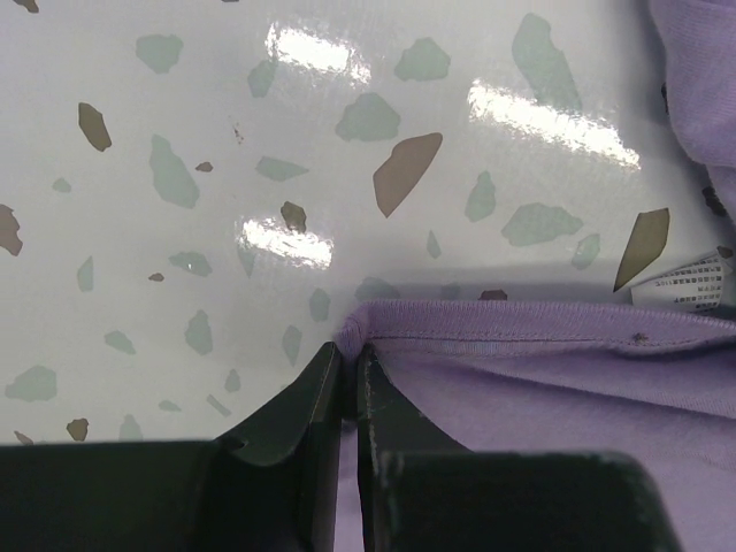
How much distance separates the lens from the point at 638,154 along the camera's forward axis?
123mm

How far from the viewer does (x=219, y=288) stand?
0.148 m

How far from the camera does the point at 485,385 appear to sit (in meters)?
0.148

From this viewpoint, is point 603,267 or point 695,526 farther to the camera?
point 695,526

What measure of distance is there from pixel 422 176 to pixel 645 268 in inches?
2.86

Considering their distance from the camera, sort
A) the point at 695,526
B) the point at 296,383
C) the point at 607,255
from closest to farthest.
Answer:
the point at 296,383 < the point at 607,255 < the point at 695,526

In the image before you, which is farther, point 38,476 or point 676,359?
point 676,359

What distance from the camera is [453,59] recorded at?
0.389 feet

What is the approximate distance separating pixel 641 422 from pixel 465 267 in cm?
7.8

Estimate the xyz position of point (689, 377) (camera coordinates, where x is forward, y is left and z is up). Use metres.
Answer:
(0.134, -0.095, -0.030)

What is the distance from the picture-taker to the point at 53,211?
14.4cm

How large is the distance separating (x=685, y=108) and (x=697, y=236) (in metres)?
0.041

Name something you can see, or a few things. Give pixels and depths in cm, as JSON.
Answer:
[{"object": "hem", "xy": [349, 351], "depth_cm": 13.2}]

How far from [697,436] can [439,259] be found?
10.2cm

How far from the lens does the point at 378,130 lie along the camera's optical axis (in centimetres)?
12.7

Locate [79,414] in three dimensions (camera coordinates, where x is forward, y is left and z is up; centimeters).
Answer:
(17.2, 11.5, -5.2)

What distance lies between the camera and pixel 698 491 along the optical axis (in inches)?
6.06

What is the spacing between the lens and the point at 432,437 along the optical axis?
0.246 ft
